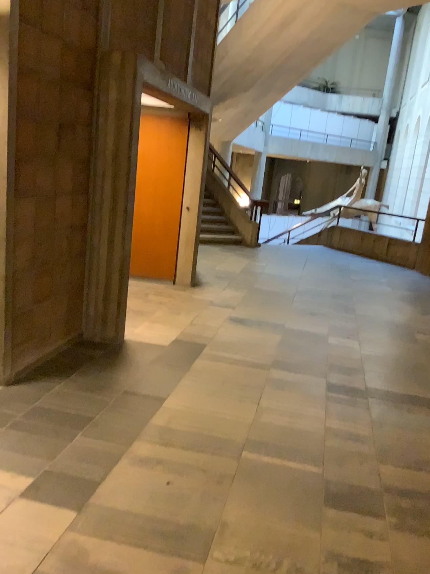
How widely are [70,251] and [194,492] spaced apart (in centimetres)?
232

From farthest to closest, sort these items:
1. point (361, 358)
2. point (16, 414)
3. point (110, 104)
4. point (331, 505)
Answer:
1. point (361, 358)
2. point (110, 104)
3. point (16, 414)
4. point (331, 505)

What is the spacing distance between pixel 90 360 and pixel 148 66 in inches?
96.4

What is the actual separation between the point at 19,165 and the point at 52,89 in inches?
24.2

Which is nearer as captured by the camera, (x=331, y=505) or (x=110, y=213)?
(x=331, y=505)

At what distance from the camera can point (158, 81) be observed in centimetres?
462

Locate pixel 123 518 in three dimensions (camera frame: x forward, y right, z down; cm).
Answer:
(235, -40, 101)

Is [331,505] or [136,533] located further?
[331,505]

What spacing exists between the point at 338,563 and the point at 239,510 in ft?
1.63

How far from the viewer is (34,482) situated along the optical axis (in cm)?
253

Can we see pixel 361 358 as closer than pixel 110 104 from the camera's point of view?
No

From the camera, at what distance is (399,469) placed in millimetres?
3010

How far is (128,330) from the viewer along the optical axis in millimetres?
4906

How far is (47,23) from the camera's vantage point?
3.40 metres

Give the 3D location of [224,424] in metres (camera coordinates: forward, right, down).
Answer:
(3.33, 0.06, 0.85)

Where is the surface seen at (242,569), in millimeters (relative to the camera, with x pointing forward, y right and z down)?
(2132, 110, 1121)

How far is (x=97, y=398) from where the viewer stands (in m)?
3.46

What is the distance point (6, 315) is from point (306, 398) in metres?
2.10

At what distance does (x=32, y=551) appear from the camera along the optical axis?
82.6 inches

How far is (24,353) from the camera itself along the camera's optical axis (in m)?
3.73

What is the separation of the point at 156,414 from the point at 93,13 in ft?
9.44

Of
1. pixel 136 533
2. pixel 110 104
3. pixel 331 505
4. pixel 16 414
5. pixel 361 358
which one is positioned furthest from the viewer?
pixel 361 358

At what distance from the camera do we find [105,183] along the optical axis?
4211 millimetres
